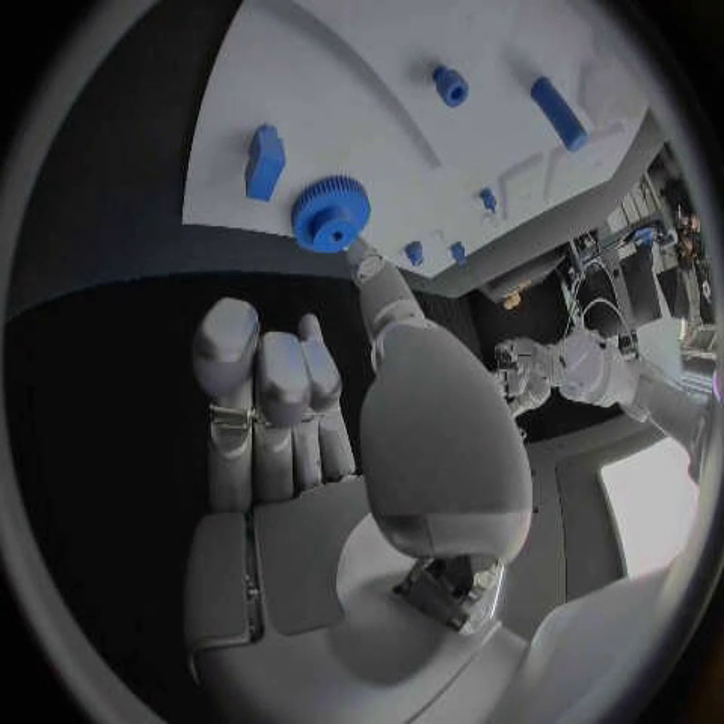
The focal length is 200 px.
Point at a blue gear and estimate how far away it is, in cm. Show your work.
Location: (325, 216)
Edge pixels: (300, 244), (359, 184)
Size in pixels = sqrt((359 - 300)^2 + (244 - 184)^2) = 84 px
Physical size: about 5.6 cm
Distance = focal length * physical size / size in pixels = 200 * 5.6 / 84 = 13.3 cm
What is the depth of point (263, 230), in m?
0.13
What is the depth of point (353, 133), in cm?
8.8
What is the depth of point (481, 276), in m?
0.53
